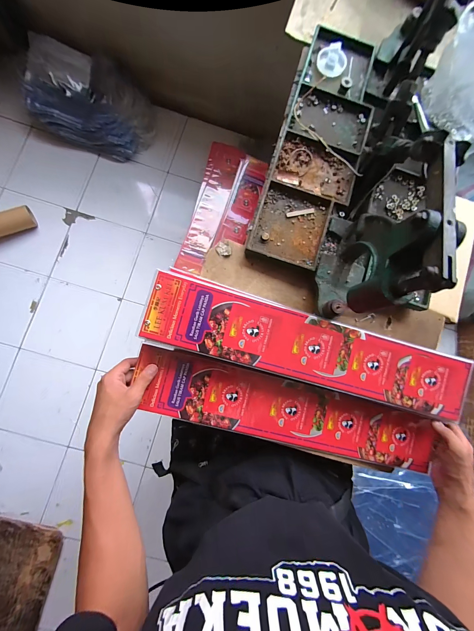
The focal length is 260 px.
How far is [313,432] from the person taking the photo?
0.479m

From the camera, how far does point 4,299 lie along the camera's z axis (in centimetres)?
116.1

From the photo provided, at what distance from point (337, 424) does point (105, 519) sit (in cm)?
39.2

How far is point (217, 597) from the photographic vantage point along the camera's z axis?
0.208 m

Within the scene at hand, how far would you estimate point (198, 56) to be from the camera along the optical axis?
3.677 feet

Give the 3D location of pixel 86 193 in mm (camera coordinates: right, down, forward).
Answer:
(-718, -583, 1250)

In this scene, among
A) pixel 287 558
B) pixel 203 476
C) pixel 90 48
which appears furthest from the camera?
pixel 90 48

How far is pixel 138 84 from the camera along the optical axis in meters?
1.185

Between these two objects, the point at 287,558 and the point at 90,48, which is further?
the point at 90,48

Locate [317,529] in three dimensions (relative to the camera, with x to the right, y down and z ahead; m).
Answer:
(0.089, 0.236, 0.288)

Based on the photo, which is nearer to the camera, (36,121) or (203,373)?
(203,373)

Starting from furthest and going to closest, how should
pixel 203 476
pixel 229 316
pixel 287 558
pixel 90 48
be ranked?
pixel 90 48, pixel 203 476, pixel 229 316, pixel 287 558

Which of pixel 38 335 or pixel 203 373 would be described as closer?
pixel 203 373

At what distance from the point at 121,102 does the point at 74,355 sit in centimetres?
118.1

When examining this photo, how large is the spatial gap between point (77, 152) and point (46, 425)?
128.1 cm

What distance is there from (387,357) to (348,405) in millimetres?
114

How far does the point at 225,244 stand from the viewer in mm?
488

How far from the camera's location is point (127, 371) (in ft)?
1.434

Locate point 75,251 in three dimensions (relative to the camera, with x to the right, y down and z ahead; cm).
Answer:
(-74.4, -29.5, 120.8)

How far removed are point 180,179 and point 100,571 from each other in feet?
4.573

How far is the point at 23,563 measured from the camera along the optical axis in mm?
1037

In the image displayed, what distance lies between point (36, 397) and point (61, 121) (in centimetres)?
125.8

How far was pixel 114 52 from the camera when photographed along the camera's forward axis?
3.634 feet
